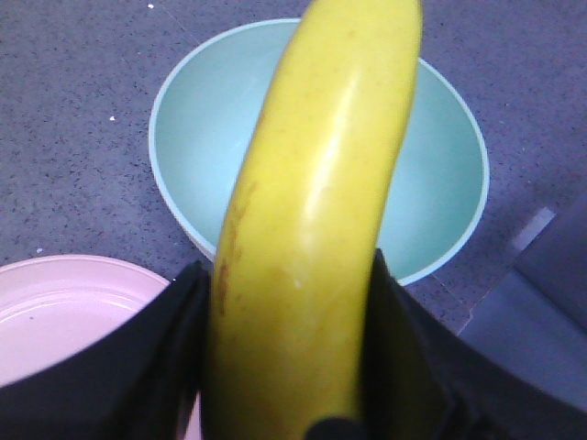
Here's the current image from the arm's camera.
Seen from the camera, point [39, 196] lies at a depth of 32 centimetres.
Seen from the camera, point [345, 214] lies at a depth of 10 centimetres.
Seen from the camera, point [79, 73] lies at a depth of 39 centimetres.
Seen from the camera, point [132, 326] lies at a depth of 9 centimetres.
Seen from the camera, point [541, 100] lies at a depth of 45 centimetres.
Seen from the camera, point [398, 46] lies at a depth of 11 centimetres.
